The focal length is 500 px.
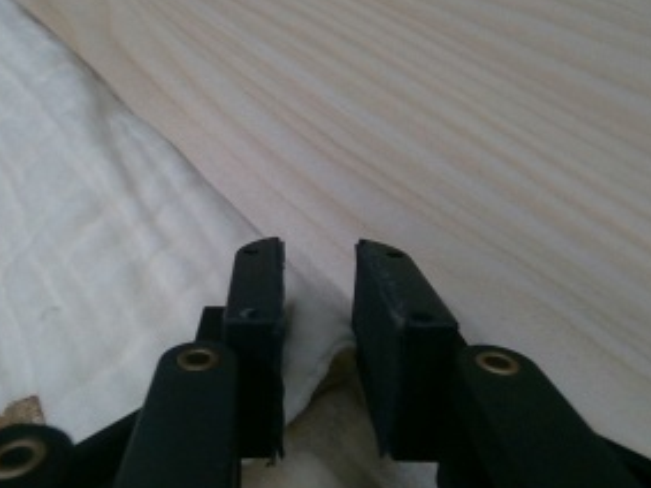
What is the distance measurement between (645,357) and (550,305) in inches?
0.81

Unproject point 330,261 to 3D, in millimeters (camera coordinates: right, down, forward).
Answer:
(1, 4, 121)

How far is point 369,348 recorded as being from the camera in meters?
0.08

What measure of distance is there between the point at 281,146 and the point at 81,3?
0.318ft

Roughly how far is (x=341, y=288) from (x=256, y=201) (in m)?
0.04

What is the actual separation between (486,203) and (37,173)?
113 millimetres

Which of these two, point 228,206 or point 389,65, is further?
point 389,65

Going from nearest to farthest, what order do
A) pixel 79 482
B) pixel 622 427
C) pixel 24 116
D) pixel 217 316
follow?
pixel 79 482 → pixel 217 316 → pixel 622 427 → pixel 24 116

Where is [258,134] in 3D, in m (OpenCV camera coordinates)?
(-0.019, -0.031, 0.140)

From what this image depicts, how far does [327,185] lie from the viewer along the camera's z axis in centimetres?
13.2

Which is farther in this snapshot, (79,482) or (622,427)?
(622,427)

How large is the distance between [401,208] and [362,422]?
54 mm

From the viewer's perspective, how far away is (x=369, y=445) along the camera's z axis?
0.337 feet

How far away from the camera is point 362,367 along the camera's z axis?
0.282 feet

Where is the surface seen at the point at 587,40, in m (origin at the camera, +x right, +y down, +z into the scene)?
(0.079, -0.062, 0.161)

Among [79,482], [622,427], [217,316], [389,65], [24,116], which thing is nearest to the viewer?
[79,482]

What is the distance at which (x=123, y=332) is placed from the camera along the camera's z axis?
0.09 meters

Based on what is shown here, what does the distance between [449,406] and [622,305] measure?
69 mm

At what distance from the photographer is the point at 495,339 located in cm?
11.4

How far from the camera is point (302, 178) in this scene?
0.13 meters

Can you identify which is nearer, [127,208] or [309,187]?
[127,208]

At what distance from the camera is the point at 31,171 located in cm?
11.8

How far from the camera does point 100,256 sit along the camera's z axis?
99mm
